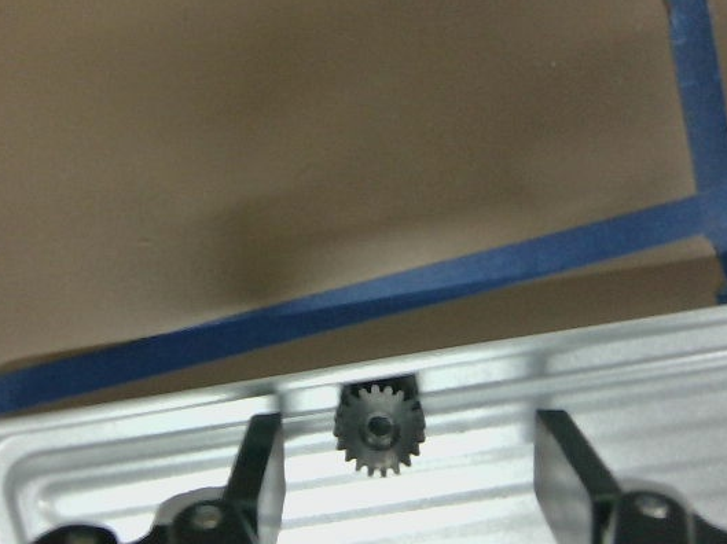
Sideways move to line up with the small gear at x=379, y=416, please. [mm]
Should be 7mm left.
